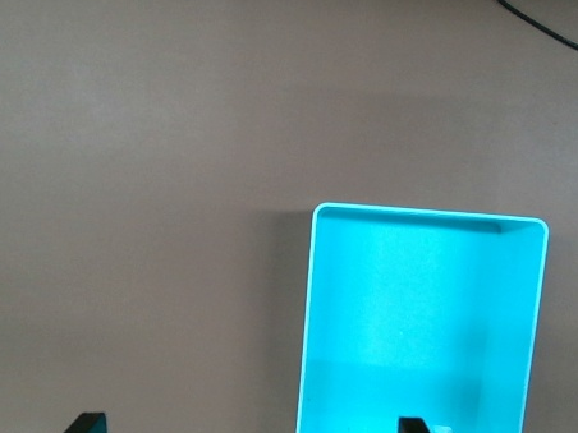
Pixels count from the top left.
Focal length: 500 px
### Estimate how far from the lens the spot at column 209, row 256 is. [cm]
61.3 cm

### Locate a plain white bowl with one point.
not in frame

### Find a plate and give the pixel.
no plate visible

